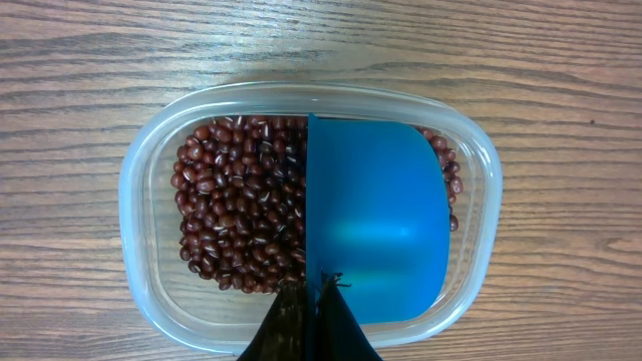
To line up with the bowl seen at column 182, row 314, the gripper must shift left.
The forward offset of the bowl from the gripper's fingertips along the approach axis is thirty-six millimetres.
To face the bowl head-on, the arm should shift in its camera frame down.
